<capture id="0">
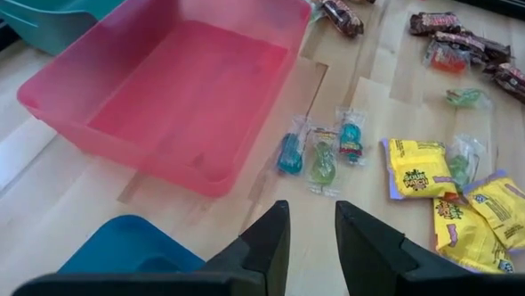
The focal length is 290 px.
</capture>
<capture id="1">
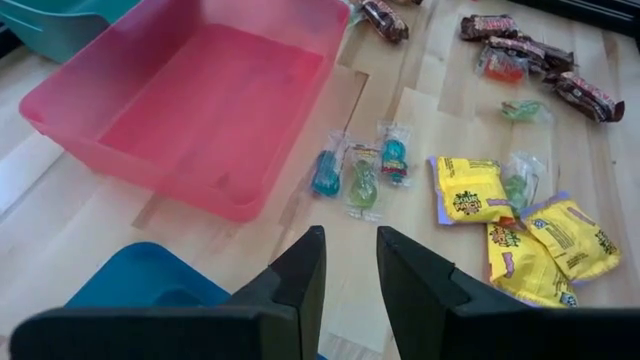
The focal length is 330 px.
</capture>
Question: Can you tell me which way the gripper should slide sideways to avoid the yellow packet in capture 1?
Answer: Left

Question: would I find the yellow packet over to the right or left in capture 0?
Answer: Right

